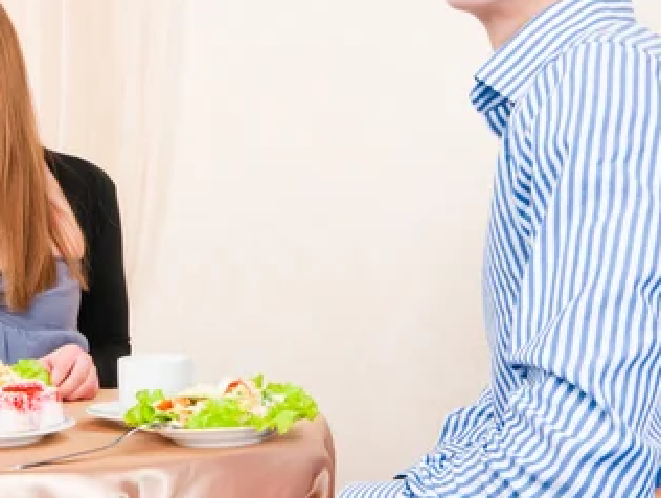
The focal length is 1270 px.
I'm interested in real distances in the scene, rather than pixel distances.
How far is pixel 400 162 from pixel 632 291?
7.16 feet

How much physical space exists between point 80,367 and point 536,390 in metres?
1.13

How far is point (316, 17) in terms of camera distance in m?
3.33

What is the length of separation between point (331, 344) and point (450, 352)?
370mm

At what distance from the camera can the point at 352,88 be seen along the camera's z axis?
3.30m

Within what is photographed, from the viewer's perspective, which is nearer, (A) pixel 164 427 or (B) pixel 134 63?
(A) pixel 164 427

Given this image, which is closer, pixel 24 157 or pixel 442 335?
pixel 24 157

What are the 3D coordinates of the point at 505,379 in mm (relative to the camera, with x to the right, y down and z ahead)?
(176, 132, 1313)

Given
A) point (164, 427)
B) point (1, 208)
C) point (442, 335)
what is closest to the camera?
point (164, 427)

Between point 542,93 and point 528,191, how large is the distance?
3.9 inches

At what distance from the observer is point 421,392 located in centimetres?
323

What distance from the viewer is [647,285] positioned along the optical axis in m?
1.07

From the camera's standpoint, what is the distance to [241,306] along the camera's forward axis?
3490mm

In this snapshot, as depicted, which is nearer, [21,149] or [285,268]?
[21,149]

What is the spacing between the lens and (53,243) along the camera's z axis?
7.99ft

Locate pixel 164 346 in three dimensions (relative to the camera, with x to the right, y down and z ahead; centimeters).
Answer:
(-46, 27, 354)

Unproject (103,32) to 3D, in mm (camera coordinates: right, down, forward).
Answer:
(-633, -604, 3501)

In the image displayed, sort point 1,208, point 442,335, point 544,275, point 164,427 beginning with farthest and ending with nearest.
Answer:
1. point 442,335
2. point 1,208
3. point 164,427
4. point 544,275

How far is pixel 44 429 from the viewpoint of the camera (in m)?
1.63

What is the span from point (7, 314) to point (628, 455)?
1.47 meters

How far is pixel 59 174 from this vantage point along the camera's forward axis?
8.71 feet

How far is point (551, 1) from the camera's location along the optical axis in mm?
1414

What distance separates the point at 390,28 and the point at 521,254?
6.67ft
